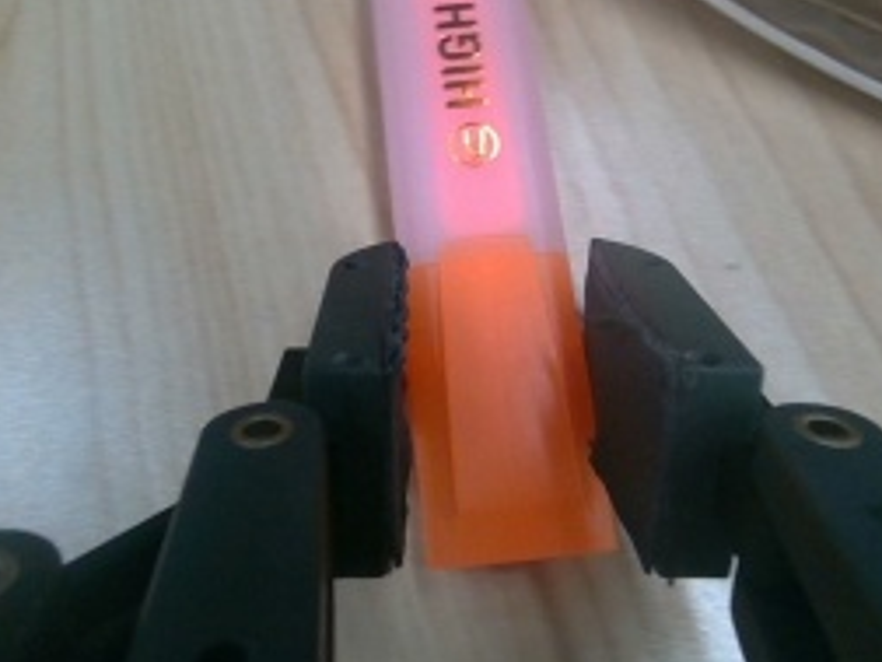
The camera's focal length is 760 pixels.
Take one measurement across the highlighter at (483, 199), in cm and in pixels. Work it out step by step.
True size ~ 2.0 cm
Endpoints: (392, 214), (551, 188)
Apparent size = sqrt((551 - 392)**2 + (214 - 188)**2) = 161 px
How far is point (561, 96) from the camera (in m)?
0.128
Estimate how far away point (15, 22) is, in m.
0.137
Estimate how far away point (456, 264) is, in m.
0.090
